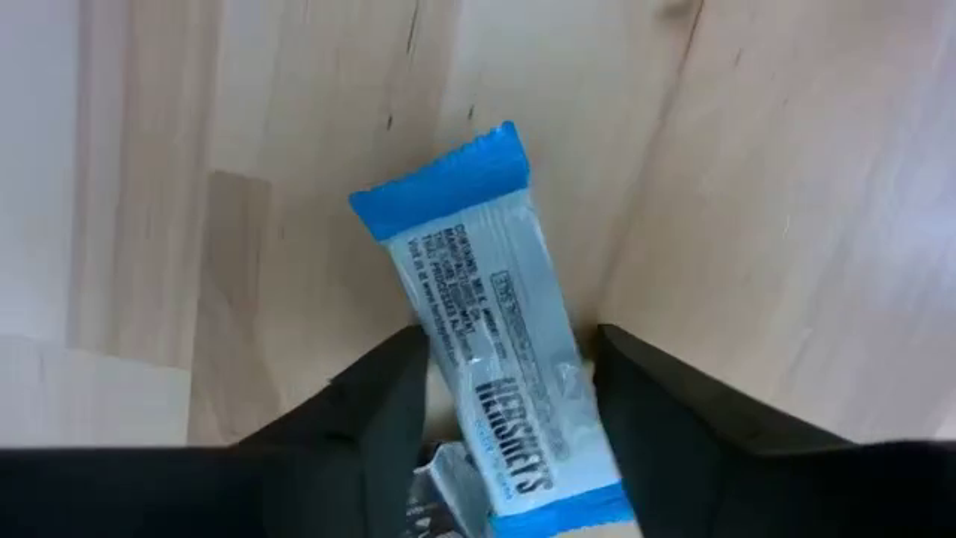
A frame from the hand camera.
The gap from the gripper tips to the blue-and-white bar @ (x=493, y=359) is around 17 mm.
